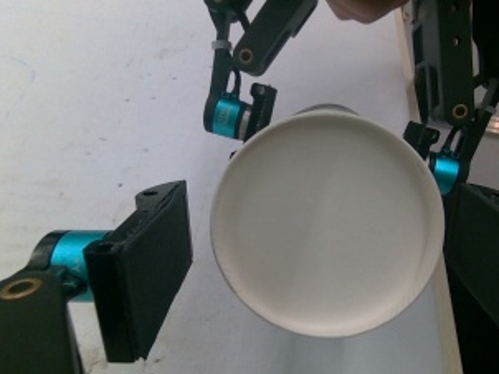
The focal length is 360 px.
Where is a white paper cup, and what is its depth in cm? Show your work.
Location: (327, 215)
Edges: (225, 174), (428, 275)
Span in pixels = sqrt((428 - 225)^2 + (275 - 174)^2) = 227 px
Real span: about 5.2 cm
Distance = focal length * real span / span in pixels = 360 * 5.2 / 227 = 8.2 cm
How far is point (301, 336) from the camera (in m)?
0.186
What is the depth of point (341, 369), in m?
0.178
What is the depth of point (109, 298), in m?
0.067
